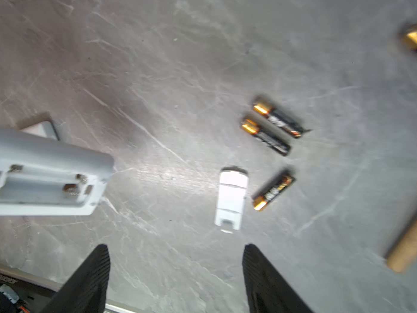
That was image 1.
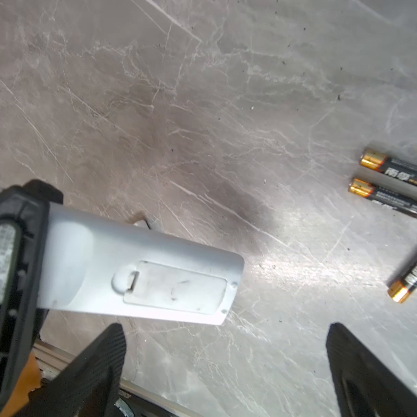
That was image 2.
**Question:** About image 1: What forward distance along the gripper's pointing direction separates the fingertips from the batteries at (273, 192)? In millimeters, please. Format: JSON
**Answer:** {"estimate_mm": 76}

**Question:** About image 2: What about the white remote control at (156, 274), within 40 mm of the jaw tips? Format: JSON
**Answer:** {"estimate": false}

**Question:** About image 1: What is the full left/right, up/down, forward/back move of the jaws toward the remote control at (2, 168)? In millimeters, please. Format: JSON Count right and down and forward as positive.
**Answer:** {"right_mm": -94, "down_mm": -26, "forward_mm": 30}

